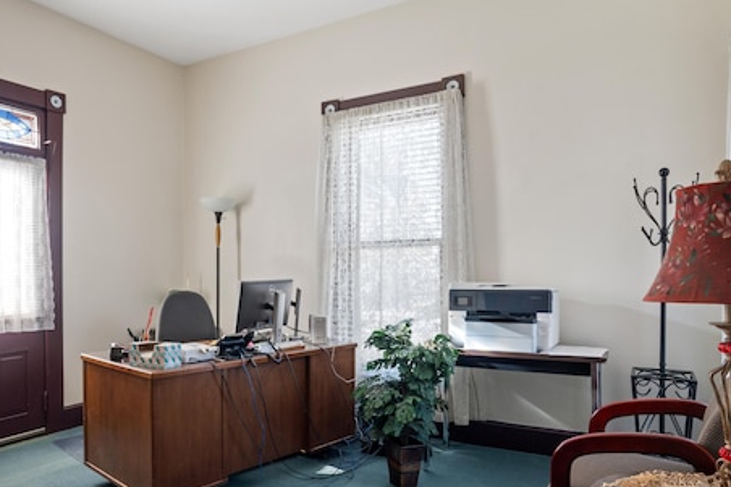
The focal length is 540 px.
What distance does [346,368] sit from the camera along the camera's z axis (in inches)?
144

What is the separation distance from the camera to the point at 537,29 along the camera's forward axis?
3.70 metres

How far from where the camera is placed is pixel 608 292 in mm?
3426

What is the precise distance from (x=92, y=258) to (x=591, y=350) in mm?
3685

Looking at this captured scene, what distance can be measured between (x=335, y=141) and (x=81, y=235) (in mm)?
2150

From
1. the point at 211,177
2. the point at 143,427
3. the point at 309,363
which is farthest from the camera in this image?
the point at 211,177

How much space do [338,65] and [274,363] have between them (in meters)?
2.50

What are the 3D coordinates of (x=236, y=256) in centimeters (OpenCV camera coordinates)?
(-117, 12, 482)

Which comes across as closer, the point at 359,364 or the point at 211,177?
the point at 359,364

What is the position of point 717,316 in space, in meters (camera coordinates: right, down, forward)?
(1.94, 0.41, 3.20)

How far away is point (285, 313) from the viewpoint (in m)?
3.38

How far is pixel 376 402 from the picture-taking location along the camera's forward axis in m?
2.99

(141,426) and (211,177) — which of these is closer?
(141,426)

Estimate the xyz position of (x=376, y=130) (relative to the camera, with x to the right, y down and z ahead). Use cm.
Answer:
(7, -85, 414)

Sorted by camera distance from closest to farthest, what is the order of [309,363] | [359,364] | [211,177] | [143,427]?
[143,427] → [309,363] → [359,364] → [211,177]

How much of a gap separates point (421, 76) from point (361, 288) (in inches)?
63.7

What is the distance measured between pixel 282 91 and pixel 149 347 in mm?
2630

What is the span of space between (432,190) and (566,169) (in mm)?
878

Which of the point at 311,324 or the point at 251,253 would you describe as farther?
the point at 251,253

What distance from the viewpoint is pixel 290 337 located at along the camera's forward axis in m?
3.77

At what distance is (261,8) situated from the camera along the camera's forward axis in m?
4.17

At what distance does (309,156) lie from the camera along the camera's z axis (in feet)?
14.7

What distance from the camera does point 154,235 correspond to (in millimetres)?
4821
